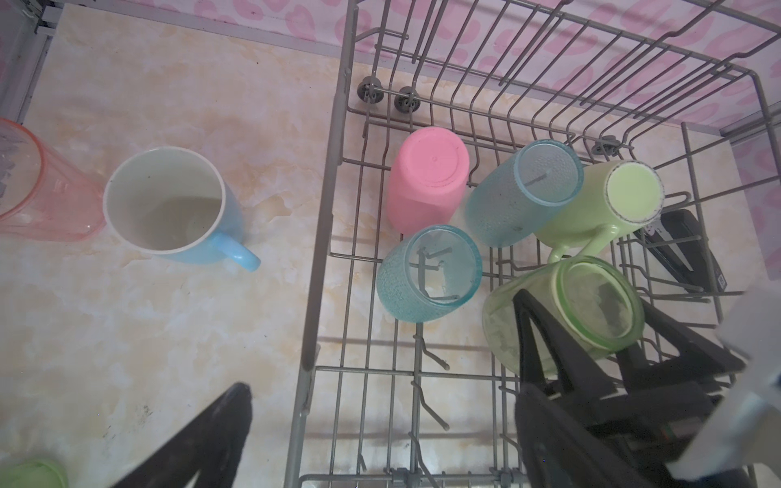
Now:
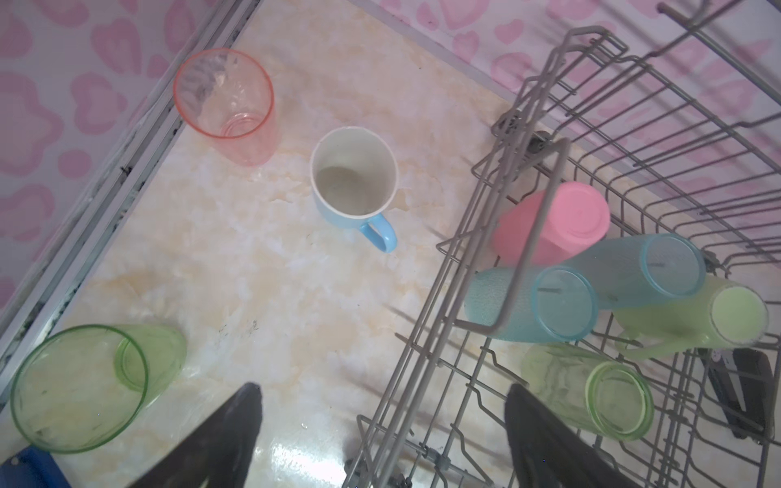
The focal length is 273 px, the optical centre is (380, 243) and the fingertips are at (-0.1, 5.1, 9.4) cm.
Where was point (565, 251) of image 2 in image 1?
[436, 205]
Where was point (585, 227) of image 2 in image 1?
[445, 173]
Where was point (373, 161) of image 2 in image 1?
[204, 178]
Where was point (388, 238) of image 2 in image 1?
[242, 257]
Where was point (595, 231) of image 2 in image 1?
[457, 173]
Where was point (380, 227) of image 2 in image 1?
[227, 249]
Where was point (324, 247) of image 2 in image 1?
[205, 291]
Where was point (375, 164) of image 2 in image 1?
[208, 181]
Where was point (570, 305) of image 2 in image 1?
[458, 262]
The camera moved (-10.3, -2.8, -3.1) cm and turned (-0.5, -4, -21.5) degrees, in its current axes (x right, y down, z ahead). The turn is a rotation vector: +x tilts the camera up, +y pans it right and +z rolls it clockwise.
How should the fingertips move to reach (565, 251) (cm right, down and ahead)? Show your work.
Same point in image 1: (436, 205)
Lens distortion: small
With the camera's turn undone = (436, 205) rotated by (0.5, 4, 21.5) degrees = (467, 229)
Shift in x = 467 - 565 = -98 px
Pixels from centre = 467 - 380 = 87 px
Depth = (focal length * move right - pixels from centre * move ahead) / shift = (273 * (-10.3) - 87 * (-3.1)) / (-98) = (-2811.9 - (-269.7)) / (-98) = -2542.2 / (-98) = 25.9 cm
Right of the camera ≈ 17.7 cm
Down from the camera ≈ 0.6 cm
Offset = (right, down, depth) - fingertips = (17.7, 0.6, 25.9) - (-0.1, 5.1, 9.4) = (17.8, -4.5, 16.5) cm
Would the fingertips close on that exact spot? no
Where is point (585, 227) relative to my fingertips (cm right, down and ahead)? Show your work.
Same point in image 1: (445, 173)
Lens distortion: small
With the camera's turn undone = (445, 173) rotated by (0.5, 4, 21.5) degrees = (488, 202)
Shift in x = 488 - 585 = -97 px
Pixels from centre = 488 - 380 = 108 px
Depth = (focal length * move right - pixels from centre * move ahead) / shift = (273 * (-10.3) - 108 * (-3.1)) / (-97) = (-2811.9 - (-334.8)) / (-97) = -2477.1 / (-97) = 25.5 cm
Right of the camera ≈ 19.3 cm
Down from the camera ≈ -1.4 cm
Offset = (right, down, depth) - fingertips = (19.3, -1.4, 25.5) - (-0.1, 5.1, 9.4) = (19.4, -6.5, 16.1) cm
Would the fingertips close on that exact spot? no
